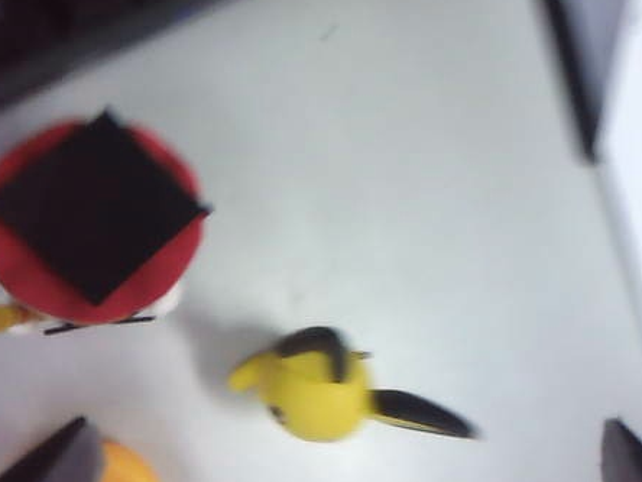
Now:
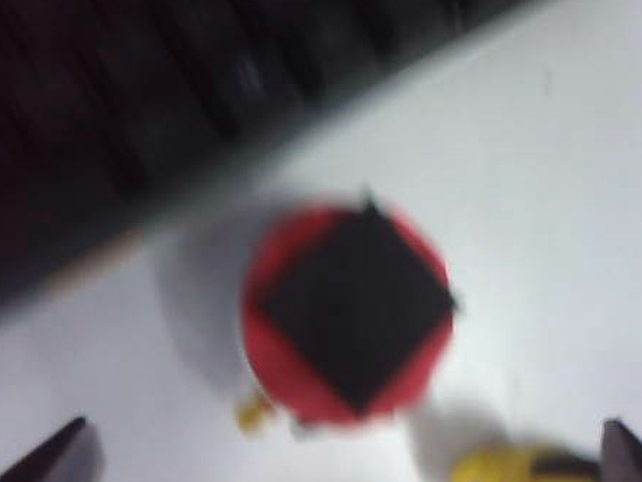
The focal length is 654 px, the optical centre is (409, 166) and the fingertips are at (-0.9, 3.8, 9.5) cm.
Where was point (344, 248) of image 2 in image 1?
[78, 153]
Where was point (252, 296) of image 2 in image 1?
out of view
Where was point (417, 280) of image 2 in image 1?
[158, 184]
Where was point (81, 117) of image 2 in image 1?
out of view
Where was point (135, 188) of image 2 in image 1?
out of view
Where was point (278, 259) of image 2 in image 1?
[12, 167]
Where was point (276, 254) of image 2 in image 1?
[12, 162]
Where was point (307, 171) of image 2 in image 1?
[71, 104]
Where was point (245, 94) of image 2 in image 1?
out of view
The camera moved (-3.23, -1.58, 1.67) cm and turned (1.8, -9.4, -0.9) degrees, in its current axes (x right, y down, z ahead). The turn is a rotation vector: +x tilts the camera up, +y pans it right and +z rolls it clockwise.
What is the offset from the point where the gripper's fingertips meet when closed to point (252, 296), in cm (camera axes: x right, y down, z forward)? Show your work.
Same point in image 1: out of view, so can't triangulate
Estimated depth ≈ 14.3 cm
Right of the camera = (x - centre x) × depth / focal length = (252 - 409) × 14.3 / 654 = -3.4 cm
Down from the camera = (y - centre y) × depth / focal length = (296 - 166) × 14.3 / 654 = 2.8 cm
Offset = (right, down, depth) - fingertips = (-3.4, 2.8, 14.3) - (-0.9, 3.8, 9.5) = (-2.5, -1.0, 4.8) cm
Between the fingers? no
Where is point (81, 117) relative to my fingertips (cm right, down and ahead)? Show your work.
Same point in image 1: out of view, so can't triangulate
Estimated depth ≈ 14.4 cm
Right of the camera = (x - centre x) × depth / focal length = (81 - 409) × 14.4 / 654 = -7.2 cm
Down from the camera = (y - centre y) × depth / focal length = (117 - 166) × 14.4 / 654 = -1.1 cm
Offset = (right, down, depth) - fingertips = (-7.2, -1.1, 14.4) - (-0.9, 3.8, 9.5) = (-6.3, -4.9, 4.9) cm
Between the fingers? no
